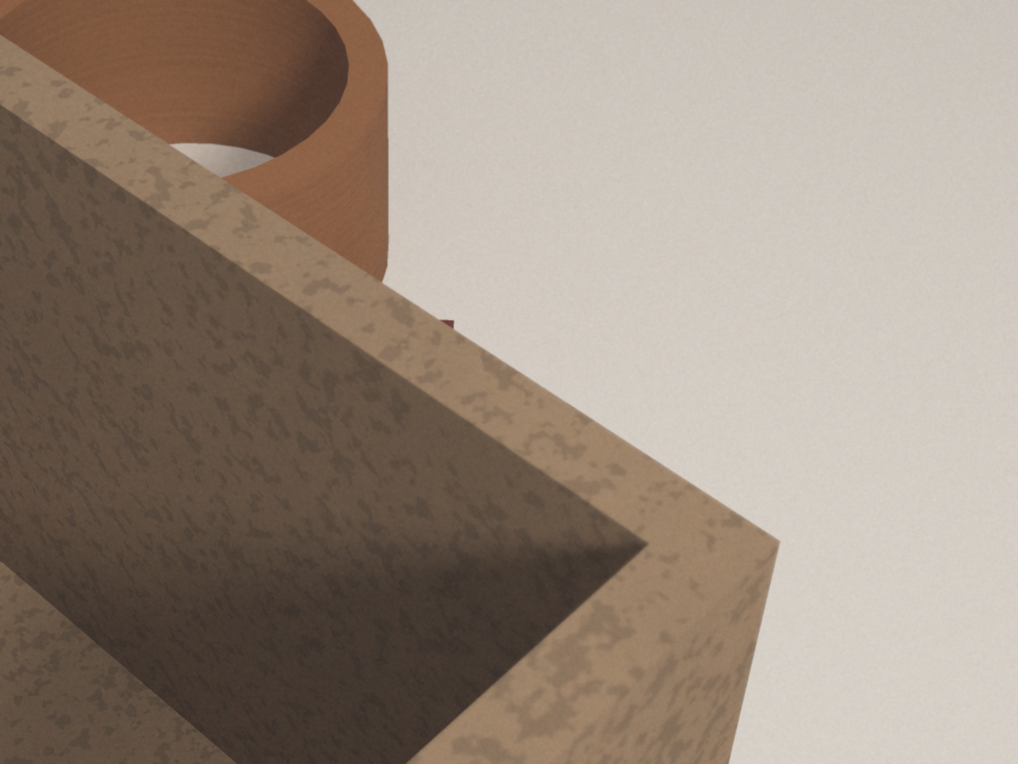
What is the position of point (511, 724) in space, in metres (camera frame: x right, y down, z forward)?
(0.000, 0.032, 0.169)

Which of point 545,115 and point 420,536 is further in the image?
point 545,115

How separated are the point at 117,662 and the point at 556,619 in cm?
13.2

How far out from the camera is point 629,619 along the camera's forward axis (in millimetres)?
179

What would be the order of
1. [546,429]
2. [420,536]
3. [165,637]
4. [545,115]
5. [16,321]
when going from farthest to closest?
[545,115] → [165,637] → [16,321] → [420,536] → [546,429]

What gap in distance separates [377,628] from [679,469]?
0.129 meters

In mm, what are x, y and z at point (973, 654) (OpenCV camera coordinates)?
(84, 49, 327)

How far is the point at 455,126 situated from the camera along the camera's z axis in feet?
1.418

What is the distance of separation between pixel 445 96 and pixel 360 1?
0.152 ft

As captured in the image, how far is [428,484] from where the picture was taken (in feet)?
0.688

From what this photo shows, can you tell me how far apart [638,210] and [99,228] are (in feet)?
0.653

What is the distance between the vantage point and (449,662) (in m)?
0.230

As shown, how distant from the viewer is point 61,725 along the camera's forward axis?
30.4 cm

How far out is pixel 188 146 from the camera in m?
0.422

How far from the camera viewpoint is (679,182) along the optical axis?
0.421 metres

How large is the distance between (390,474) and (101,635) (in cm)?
11.8

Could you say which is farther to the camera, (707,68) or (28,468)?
(707,68)

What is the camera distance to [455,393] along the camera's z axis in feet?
0.655

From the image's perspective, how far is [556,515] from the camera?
0.195m

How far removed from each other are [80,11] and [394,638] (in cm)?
20.6

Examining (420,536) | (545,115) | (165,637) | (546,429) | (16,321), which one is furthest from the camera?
(545,115)

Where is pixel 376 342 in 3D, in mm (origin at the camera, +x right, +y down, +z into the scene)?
(-15, -4, 205)
